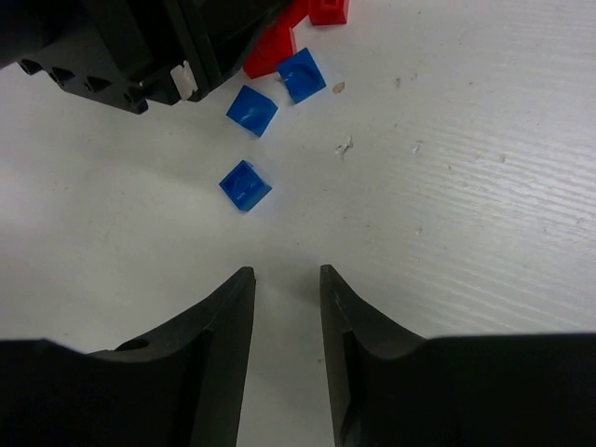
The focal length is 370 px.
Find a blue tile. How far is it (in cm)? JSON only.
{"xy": [299, 70], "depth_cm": 15.7}
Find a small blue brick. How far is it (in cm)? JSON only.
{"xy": [243, 185], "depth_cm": 16.0}
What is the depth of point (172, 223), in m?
0.177
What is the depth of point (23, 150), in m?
0.208
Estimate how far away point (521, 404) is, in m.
0.030
